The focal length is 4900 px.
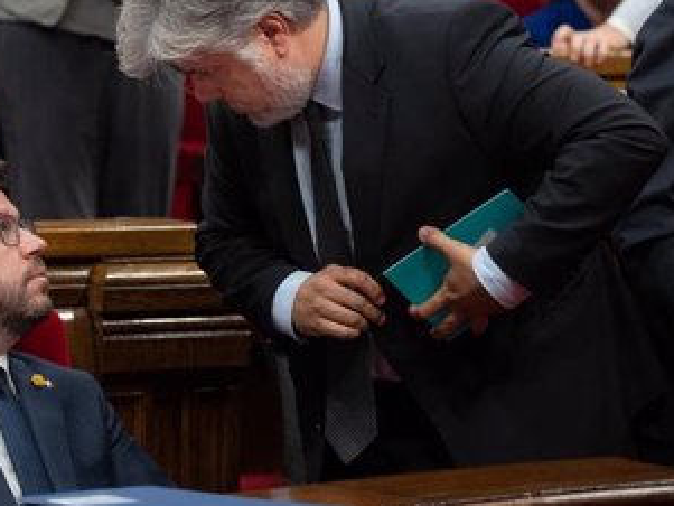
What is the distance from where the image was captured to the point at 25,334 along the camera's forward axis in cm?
576

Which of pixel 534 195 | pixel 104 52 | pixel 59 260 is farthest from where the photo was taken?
pixel 104 52

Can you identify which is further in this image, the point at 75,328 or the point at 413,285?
the point at 75,328

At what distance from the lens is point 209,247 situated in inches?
223

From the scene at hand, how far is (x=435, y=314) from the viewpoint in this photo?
5218mm

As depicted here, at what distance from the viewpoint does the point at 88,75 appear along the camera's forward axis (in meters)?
8.16

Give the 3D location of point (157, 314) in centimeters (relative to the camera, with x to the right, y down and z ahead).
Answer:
(-23, 8, 619)

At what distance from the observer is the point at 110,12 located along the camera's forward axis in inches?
321

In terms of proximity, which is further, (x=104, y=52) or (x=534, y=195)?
(x=104, y=52)

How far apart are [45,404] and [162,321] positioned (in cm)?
70

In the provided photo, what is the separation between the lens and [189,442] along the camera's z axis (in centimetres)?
628

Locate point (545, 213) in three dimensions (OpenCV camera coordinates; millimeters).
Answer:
(217, -41, 5106)

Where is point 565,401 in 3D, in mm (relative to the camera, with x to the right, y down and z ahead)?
(248, 162, 5333)

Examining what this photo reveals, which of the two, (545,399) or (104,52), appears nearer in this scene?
(545,399)

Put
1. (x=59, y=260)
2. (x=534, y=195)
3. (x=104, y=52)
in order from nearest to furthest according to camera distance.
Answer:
1. (x=534, y=195)
2. (x=59, y=260)
3. (x=104, y=52)

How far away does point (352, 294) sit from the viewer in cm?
520

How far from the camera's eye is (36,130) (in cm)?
813

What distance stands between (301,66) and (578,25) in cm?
398

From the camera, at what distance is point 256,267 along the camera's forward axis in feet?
18.0

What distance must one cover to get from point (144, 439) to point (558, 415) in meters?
1.01

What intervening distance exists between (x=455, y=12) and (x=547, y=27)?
3.92m

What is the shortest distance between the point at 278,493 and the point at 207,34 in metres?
0.82

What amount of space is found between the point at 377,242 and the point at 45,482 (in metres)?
0.45
